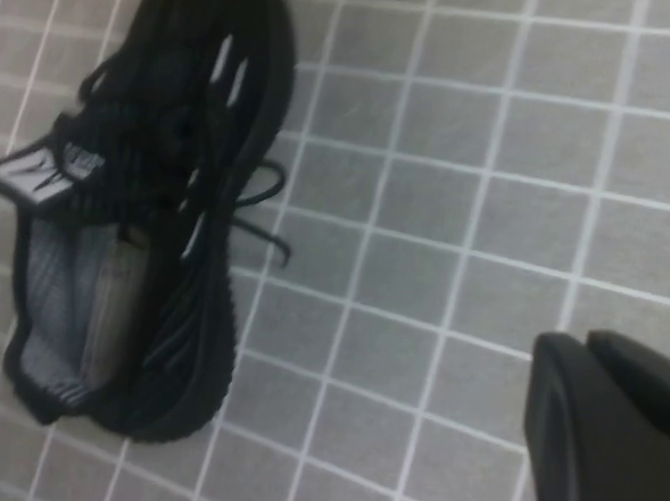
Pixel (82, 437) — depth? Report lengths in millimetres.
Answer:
373 millimeters.
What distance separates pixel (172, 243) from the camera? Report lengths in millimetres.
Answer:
329 millimeters.
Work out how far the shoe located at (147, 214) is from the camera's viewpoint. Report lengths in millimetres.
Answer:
333 millimeters.
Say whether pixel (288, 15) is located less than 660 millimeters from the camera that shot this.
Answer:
Yep.
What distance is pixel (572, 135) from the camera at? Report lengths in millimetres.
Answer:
318 millimeters.
